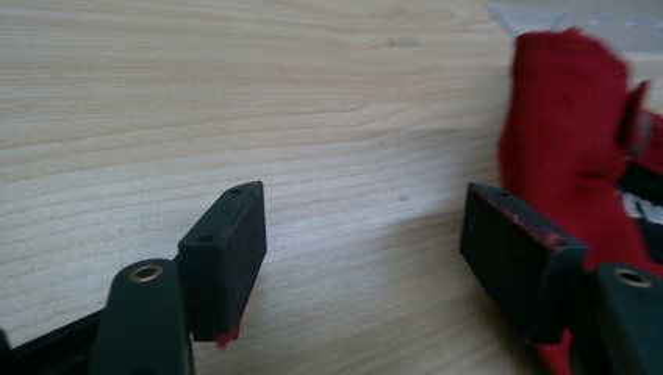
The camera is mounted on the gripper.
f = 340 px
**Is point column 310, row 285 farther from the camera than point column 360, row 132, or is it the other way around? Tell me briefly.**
Point column 360, row 132, by depth.

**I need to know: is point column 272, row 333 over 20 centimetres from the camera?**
No.

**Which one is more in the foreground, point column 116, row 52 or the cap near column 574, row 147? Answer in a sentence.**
Pretty sure it's the cap near column 574, row 147.

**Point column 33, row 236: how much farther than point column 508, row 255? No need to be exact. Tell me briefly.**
3 centimetres.

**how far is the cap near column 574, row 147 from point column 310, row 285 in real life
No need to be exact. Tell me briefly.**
Best guess: 10 centimetres.

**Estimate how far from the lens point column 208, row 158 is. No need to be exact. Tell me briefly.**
About 14 centimetres from the camera.

